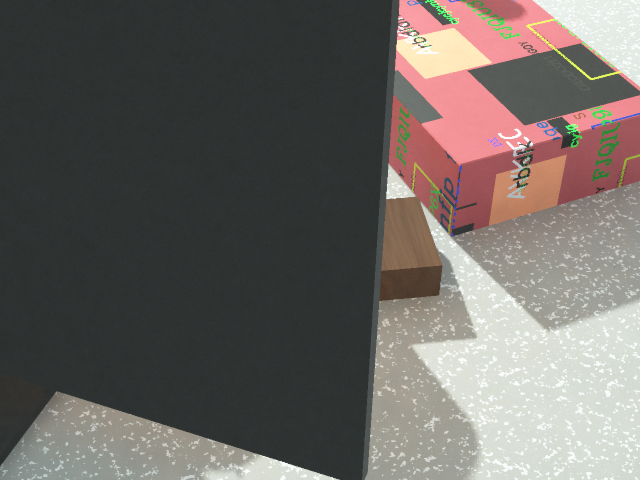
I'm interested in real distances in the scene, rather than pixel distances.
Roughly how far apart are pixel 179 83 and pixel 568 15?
0.639m

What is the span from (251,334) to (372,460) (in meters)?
0.166

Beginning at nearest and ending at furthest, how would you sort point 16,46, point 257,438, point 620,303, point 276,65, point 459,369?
point 276,65
point 16,46
point 257,438
point 459,369
point 620,303

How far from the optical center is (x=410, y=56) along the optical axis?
78.0 centimetres

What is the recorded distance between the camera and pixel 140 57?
14.91 inches

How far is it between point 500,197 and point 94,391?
0.317 meters

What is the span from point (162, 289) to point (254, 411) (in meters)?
0.069

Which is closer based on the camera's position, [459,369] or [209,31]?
[209,31]

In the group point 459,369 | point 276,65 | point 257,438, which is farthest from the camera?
point 459,369

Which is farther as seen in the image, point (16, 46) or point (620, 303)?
point (620, 303)

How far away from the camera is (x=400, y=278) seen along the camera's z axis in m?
0.665

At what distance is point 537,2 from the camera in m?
0.965

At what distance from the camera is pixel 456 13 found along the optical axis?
82.8 centimetres

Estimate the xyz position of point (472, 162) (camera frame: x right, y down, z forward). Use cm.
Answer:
(9.4, -4.8, 68.7)

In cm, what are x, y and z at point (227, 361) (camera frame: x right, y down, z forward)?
(-3.8, 5.0, 46.1)

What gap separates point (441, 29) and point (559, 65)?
9.1 centimetres

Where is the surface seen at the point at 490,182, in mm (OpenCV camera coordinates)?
(107, -36, 705)

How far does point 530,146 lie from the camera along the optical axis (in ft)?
2.299

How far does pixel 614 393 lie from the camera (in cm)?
62.0

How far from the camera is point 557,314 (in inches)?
26.29

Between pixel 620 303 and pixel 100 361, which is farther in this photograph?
pixel 620 303

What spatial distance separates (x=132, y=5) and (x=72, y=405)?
0.990 feet

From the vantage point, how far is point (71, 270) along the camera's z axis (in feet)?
1.512
